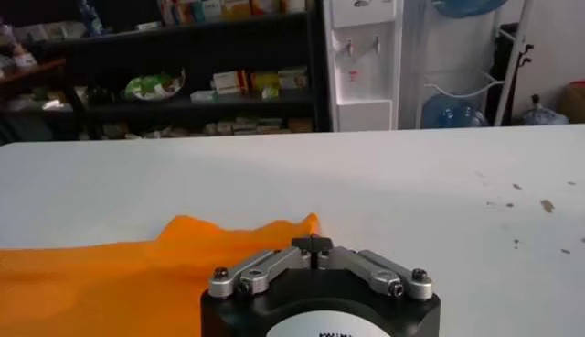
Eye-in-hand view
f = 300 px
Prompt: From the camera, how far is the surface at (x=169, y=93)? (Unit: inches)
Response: 65.6

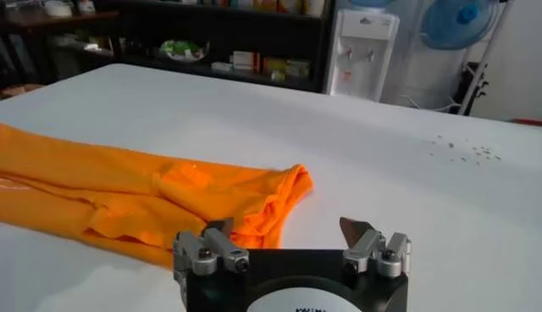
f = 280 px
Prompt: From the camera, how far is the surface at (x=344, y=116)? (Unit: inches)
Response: 22.5

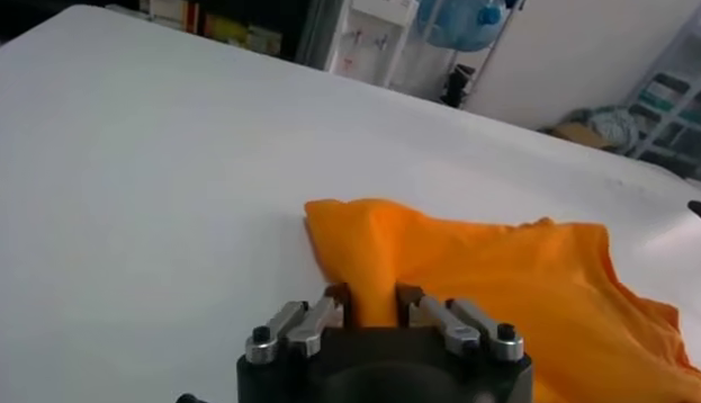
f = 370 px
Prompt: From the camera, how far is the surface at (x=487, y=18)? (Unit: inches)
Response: 55.0

